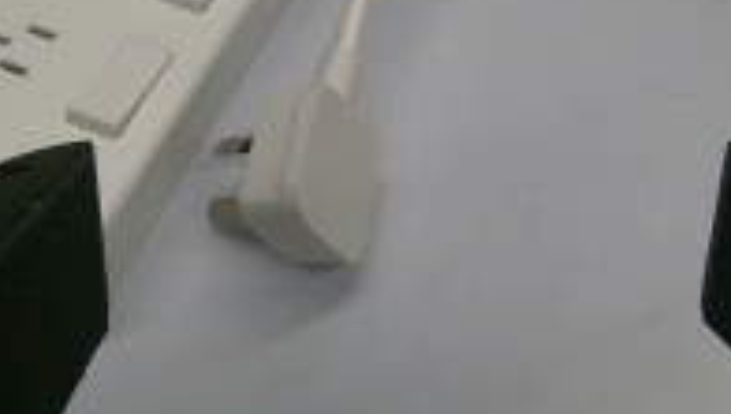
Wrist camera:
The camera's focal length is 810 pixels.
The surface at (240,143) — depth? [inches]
8 inches
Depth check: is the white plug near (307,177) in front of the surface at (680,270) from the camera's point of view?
yes
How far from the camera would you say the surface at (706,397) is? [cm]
20 centimetres
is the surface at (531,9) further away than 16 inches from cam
no
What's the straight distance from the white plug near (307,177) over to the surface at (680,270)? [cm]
10 centimetres
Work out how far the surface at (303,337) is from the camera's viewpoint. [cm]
19 centimetres
